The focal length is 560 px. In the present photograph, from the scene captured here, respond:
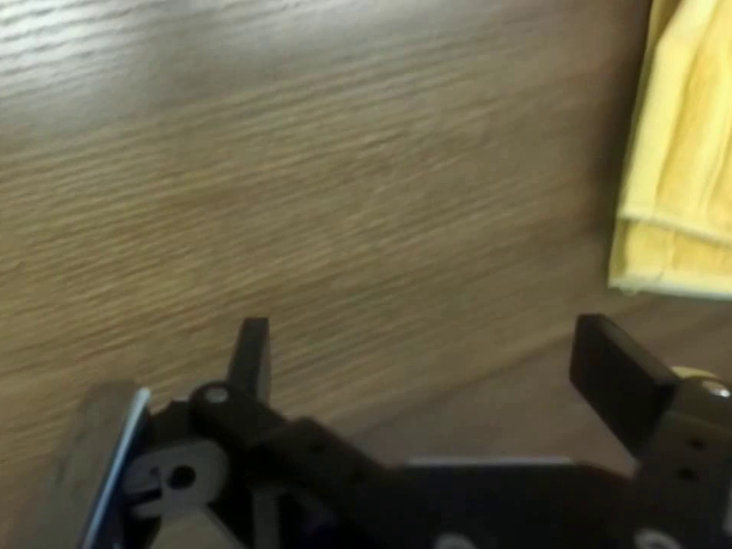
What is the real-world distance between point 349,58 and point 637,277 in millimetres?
147

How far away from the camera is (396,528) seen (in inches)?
2.93

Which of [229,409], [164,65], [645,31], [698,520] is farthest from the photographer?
[645,31]

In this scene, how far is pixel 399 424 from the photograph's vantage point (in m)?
0.23

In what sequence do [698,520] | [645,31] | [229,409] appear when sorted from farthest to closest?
[645,31], [229,409], [698,520]

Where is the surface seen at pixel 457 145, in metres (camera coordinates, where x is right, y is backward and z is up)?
(0.035, -0.221, 0.050)

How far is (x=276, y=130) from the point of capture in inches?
8.08

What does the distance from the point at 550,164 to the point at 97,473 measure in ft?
0.66

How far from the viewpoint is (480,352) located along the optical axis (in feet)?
0.78

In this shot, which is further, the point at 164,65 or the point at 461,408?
the point at 461,408

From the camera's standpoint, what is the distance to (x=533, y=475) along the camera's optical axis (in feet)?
0.30

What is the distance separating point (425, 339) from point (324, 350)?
42 mm

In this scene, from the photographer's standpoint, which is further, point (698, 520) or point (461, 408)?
point (461, 408)

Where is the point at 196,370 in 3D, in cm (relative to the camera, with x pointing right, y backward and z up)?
(-6.5, -20.9, -3.7)

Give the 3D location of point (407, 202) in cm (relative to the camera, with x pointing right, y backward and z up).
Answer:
(1.6, -22.0, 2.8)

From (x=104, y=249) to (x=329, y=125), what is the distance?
9.4cm

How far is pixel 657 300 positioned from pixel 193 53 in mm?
216

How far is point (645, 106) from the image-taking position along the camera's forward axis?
0.23 metres

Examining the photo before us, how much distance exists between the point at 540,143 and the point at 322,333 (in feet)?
0.38

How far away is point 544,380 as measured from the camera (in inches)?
9.66

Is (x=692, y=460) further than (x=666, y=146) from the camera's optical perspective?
No

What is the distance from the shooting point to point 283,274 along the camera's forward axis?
0.697 feet

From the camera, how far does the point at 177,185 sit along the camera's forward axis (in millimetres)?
199
